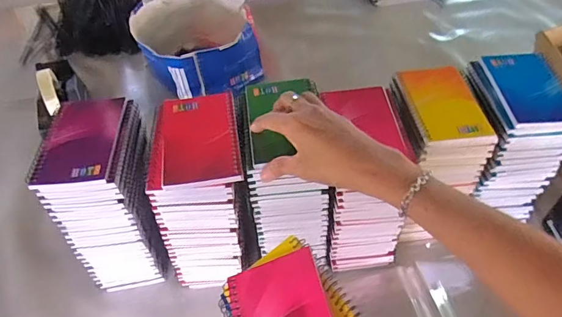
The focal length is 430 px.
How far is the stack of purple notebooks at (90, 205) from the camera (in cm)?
56.4
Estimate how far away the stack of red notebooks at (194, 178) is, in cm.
56.2
